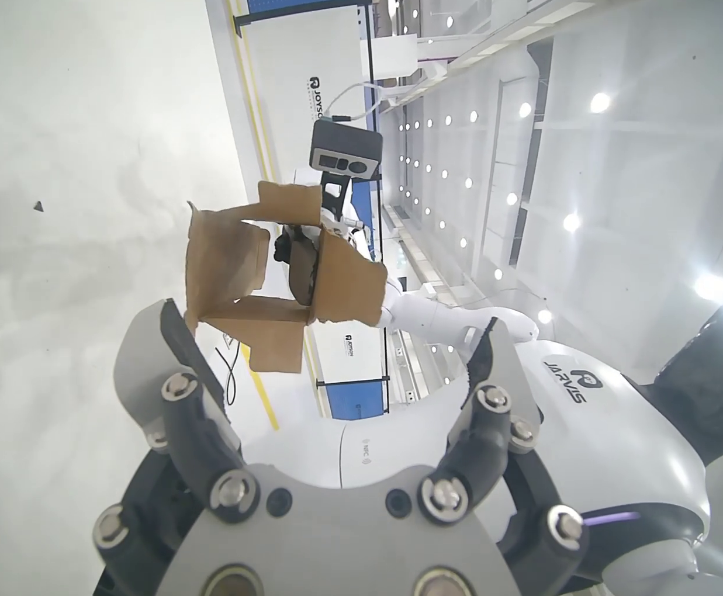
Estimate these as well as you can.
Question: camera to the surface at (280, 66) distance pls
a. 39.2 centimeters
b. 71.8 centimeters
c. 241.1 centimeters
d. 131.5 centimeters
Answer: c. 241.1 centimeters

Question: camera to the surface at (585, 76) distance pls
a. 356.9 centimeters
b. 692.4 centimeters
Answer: a. 356.9 centimeters

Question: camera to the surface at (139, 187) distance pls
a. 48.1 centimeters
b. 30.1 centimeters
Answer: b. 30.1 centimeters

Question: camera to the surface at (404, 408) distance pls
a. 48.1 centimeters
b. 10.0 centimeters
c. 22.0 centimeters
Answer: a. 48.1 centimeters

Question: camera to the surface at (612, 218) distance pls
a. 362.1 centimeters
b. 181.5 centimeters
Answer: a. 362.1 centimeters

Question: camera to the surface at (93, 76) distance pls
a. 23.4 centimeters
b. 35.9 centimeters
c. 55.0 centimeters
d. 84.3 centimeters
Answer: a. 23.4 centimeters

